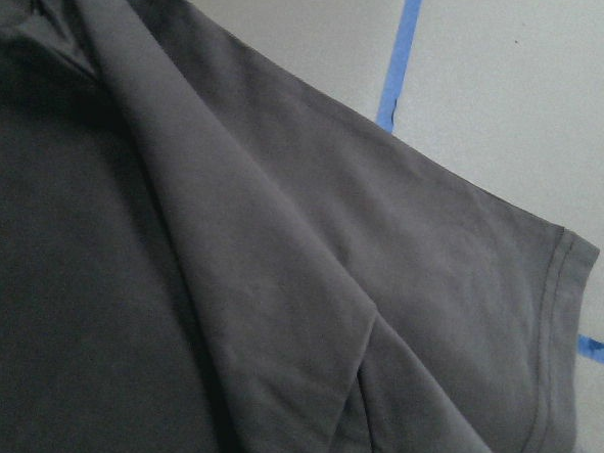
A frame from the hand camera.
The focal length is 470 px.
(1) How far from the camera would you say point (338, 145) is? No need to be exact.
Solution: 0.23 m.
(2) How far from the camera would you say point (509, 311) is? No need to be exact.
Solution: 0.22 m.
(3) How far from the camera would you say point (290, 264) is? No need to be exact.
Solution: 0.18 m.
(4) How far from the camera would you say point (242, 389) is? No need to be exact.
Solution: 0.16 m.
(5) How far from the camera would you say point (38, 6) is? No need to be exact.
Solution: 0.20 m.
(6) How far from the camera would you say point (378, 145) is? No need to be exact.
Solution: 0.24 m.
